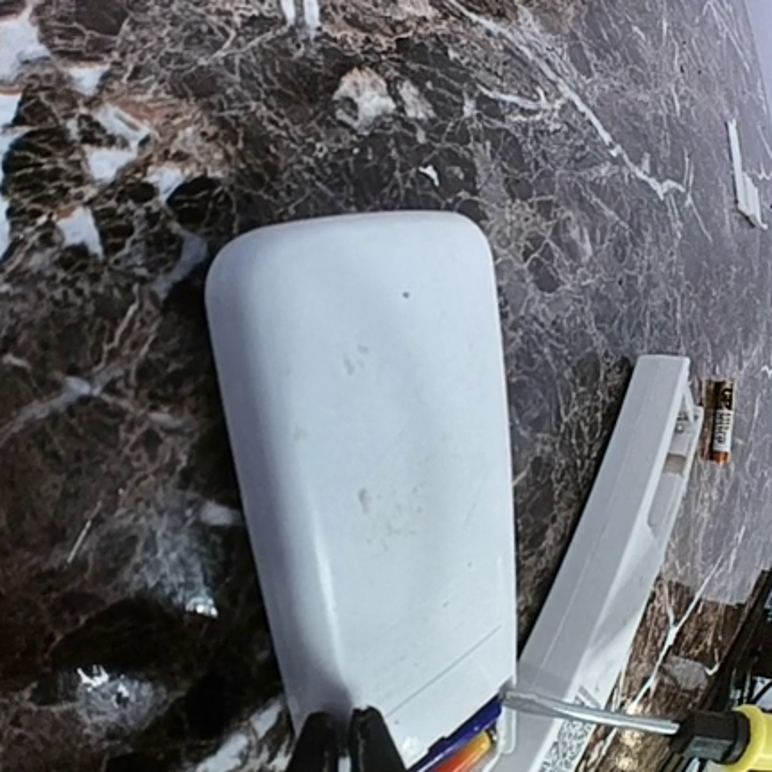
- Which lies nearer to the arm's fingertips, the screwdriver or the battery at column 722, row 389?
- The screwdriver
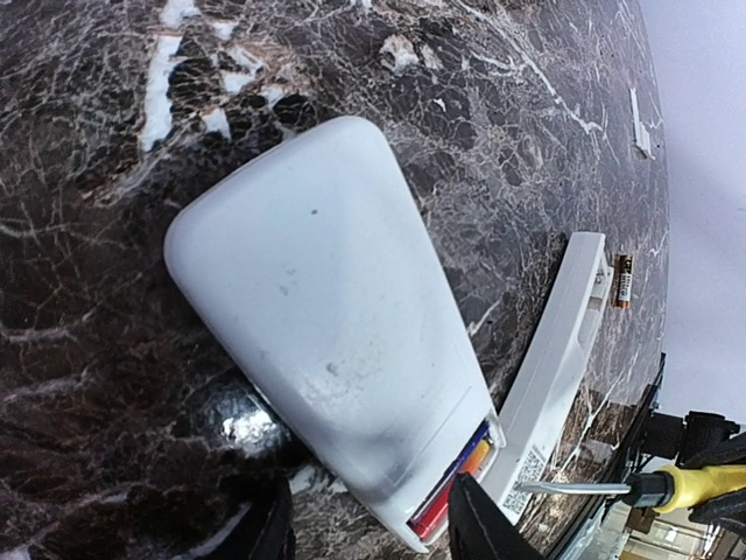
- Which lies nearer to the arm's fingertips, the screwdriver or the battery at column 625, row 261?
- The screwdriver
